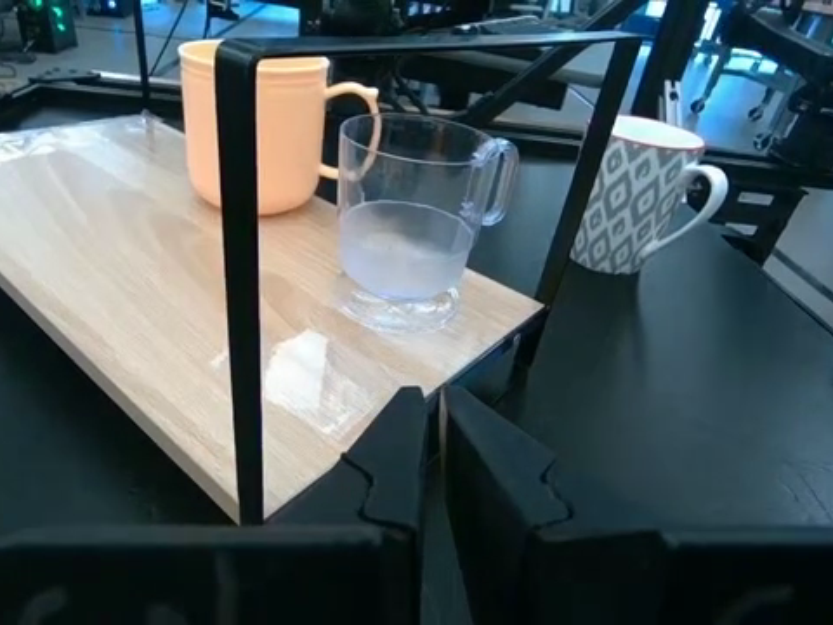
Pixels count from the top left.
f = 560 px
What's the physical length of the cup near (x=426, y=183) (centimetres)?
Approximately 10.9 centimeters.
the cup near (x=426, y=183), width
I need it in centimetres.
Approximately 7.3 centimeters.
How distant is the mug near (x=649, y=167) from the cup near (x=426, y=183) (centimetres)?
I get 22.6 centimeters.
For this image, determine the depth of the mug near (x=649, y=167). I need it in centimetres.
The mug near (x=649, y=167) sits about 38.6 centimeters away.
